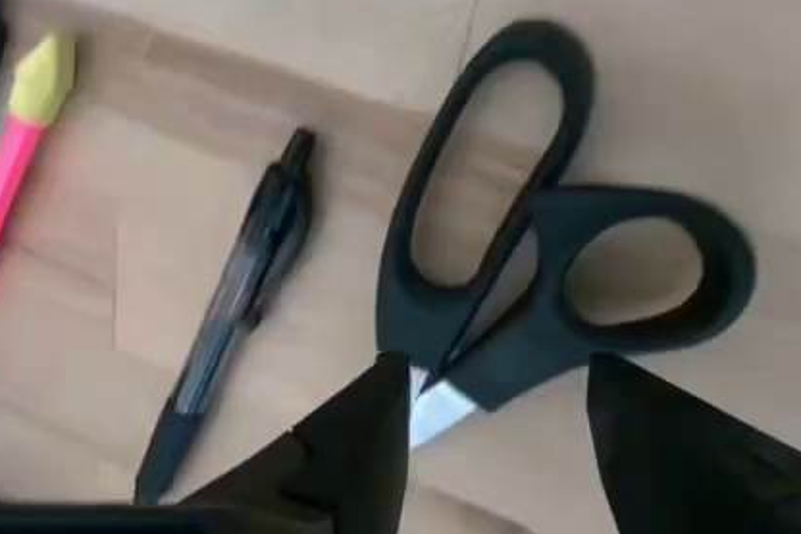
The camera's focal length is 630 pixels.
Prompt: The pen at pixel [228, 320] — left of the gripper or not? Return a boolean.
Response: true

Prompt: Compute the depth of the pen at pixel [228, 320] in camera coordinates. (Unit: centimetres) Roughly is fine.
Response: about 16 centimeters

